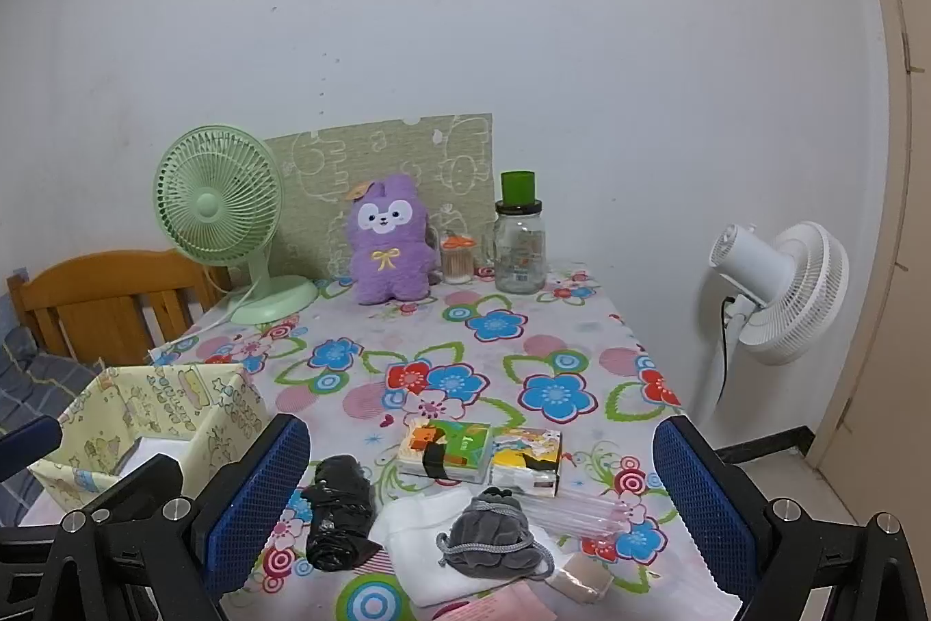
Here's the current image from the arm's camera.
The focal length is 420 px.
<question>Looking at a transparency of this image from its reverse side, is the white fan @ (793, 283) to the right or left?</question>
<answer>left</answer>
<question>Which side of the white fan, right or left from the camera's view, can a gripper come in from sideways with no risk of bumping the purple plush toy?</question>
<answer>right</answer>
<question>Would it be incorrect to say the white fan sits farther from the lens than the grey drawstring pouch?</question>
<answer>no</answer>
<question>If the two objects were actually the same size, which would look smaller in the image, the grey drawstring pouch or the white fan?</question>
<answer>the white fan</answer>
